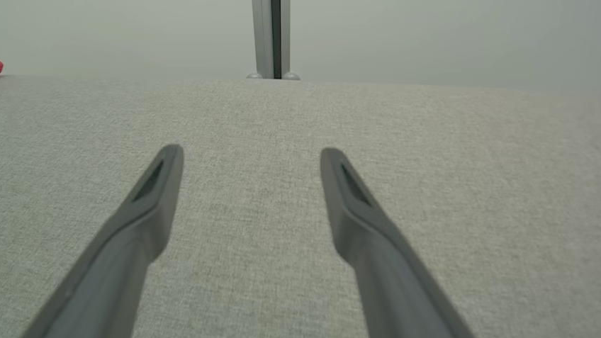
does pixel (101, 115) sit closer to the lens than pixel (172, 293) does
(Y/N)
N
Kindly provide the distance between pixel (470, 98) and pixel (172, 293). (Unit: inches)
Just about 13.3 in.
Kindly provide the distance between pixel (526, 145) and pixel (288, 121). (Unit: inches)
~7.7 in
